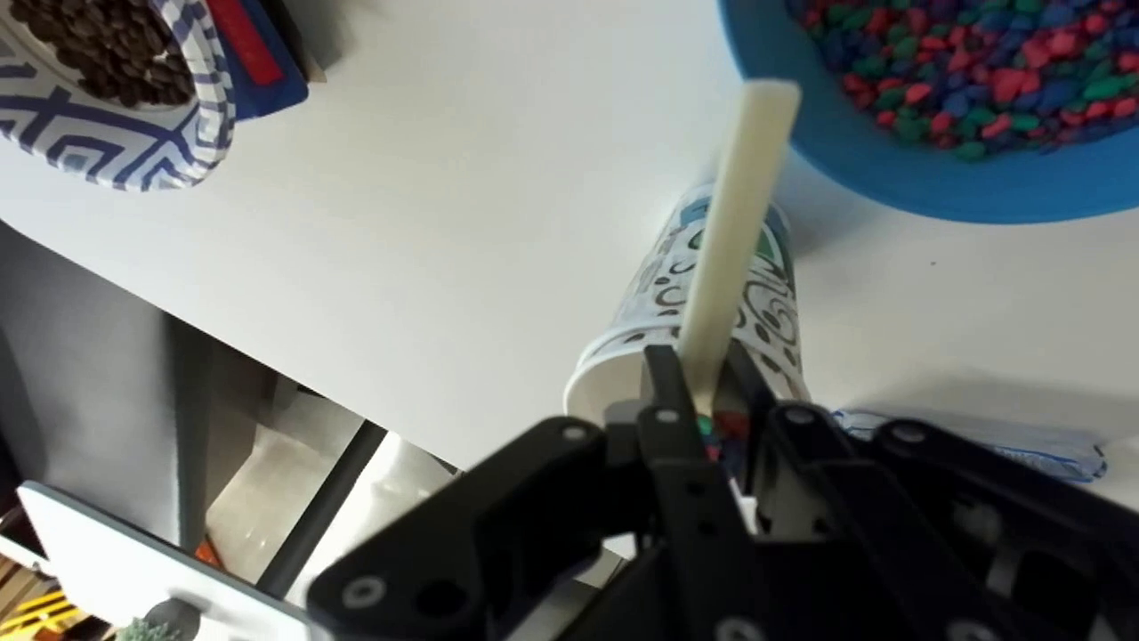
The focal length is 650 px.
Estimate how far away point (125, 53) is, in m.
0.280
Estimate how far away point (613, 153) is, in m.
0.308
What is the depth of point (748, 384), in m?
0.145
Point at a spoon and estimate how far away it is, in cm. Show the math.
Position in the image: (735, 231)
Opposite edges: (702, 237), (755, 252)
Span in the image = sqrt((755 - 702)**2 + (252 - 237)**2) = 55 px
Physical span ~ 1.2 cm
Distance = focal length * physical span / span in the image = 650 * 1.2 / 55 = 14.2 cm
